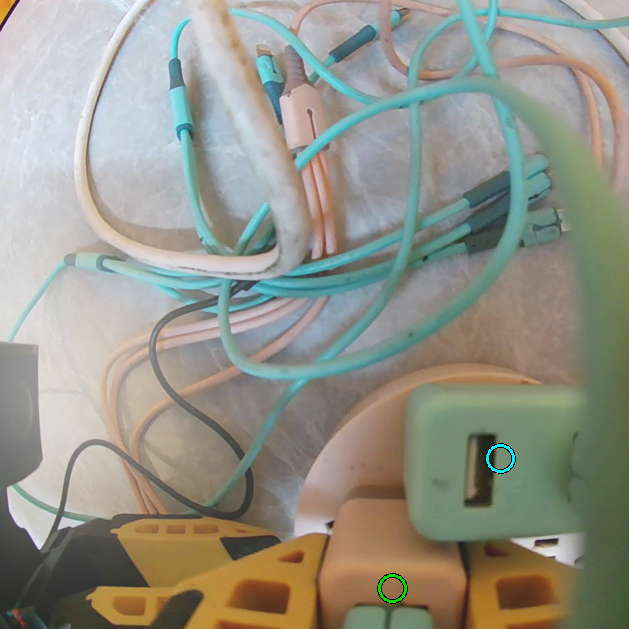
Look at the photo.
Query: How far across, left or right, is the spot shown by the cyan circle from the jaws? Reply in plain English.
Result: For the spot shown by the cyan circle: 1.7 centimetres right.
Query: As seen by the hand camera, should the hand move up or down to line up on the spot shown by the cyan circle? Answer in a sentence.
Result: Camera frame says up.
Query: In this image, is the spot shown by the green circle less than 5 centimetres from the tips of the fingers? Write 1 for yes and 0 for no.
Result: 1
